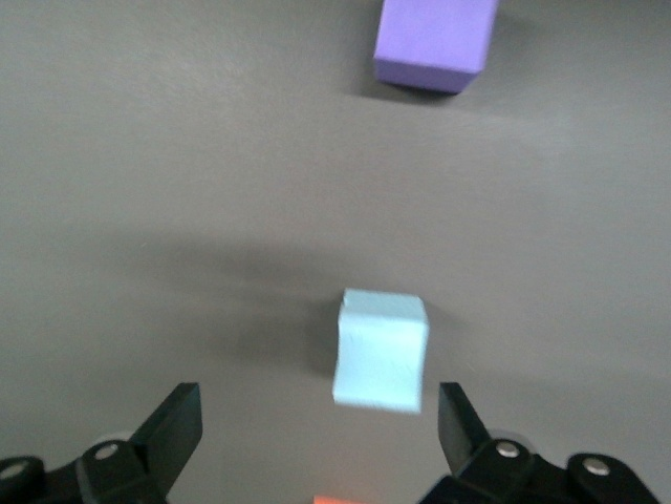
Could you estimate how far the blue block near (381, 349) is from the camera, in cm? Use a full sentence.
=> In this image, the depth of the blue block near (381, 349) is roughly 25.9 centimeters.
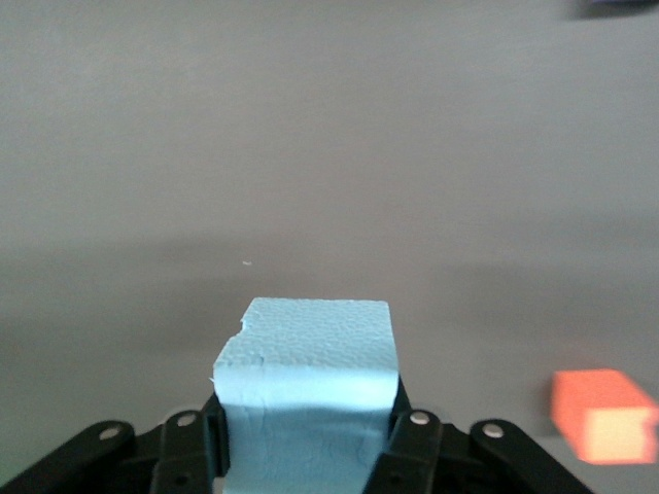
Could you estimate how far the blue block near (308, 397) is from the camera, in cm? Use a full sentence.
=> In this image, the depth of the blue block near (308, 397) is roughly 12.0 centimeters.
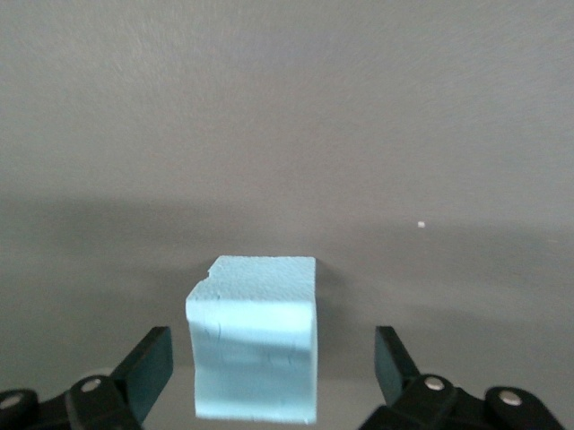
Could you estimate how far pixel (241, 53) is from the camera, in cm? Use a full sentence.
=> In this image, the depth of pixel (241, 53) is roughly 18.4 centimeters.
